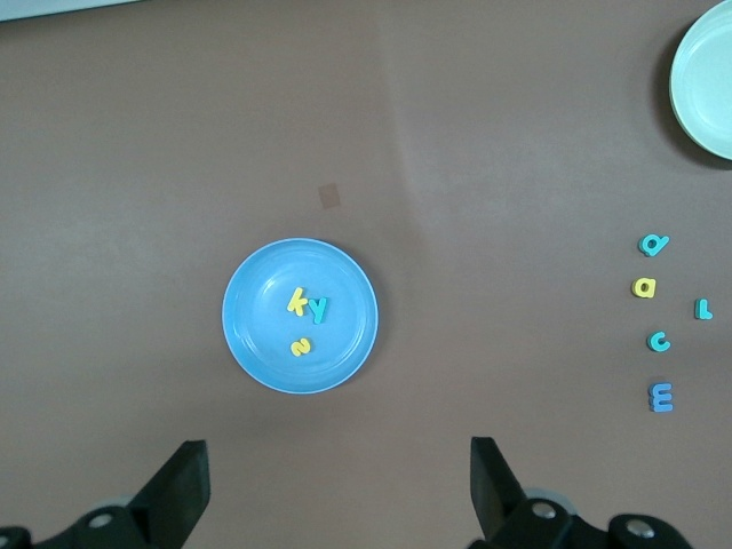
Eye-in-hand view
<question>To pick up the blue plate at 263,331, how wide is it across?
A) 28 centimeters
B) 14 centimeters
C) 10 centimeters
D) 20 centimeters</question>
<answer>D</answer>
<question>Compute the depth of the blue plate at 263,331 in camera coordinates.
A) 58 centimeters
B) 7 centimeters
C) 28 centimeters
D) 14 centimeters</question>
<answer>A</answer>
